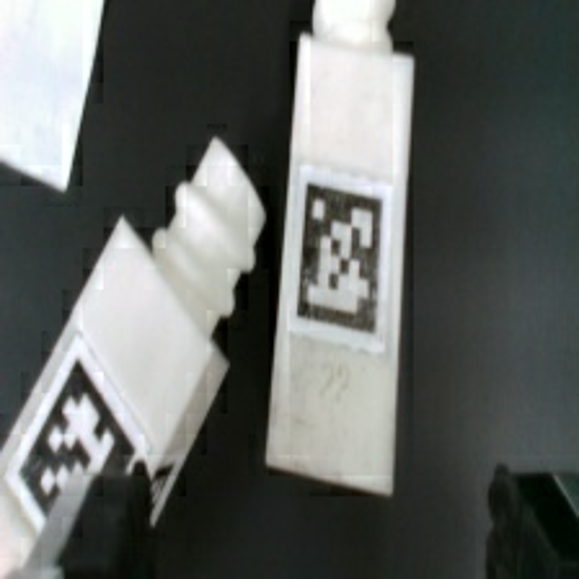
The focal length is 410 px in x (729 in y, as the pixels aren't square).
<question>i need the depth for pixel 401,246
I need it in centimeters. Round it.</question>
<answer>Somewhere near 10 cm.</answer>
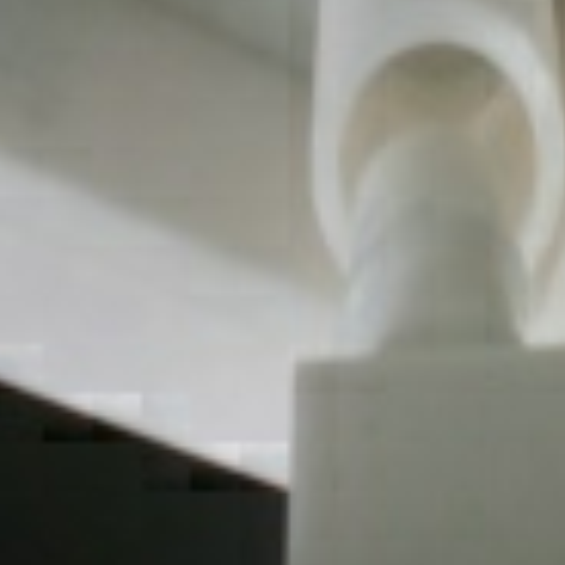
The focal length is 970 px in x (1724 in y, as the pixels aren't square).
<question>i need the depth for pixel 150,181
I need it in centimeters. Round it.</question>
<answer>Somewhere near 13 cm.</answer>
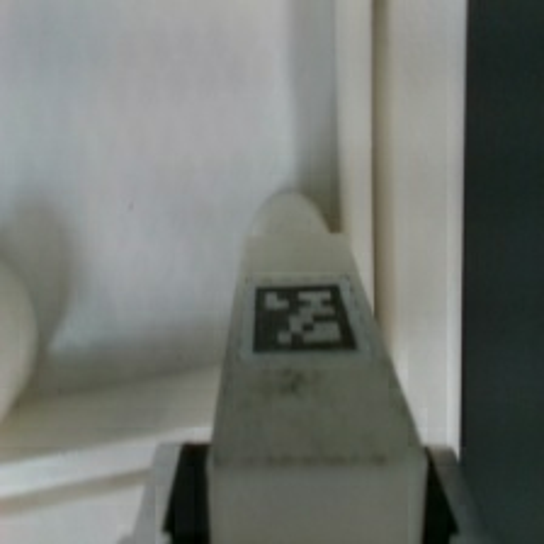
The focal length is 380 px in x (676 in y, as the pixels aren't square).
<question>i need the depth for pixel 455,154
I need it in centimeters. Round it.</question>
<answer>Somewhere near 11 cm.</answer>
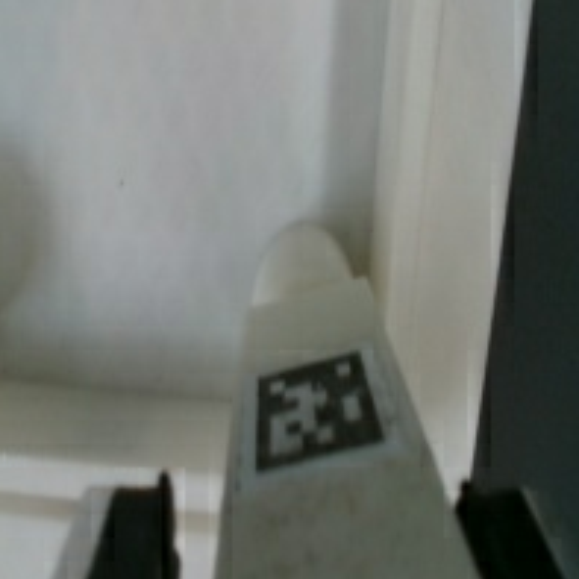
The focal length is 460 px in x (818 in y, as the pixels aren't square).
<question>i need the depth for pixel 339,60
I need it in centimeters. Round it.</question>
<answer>Somewhere near 13 cm.</answer>
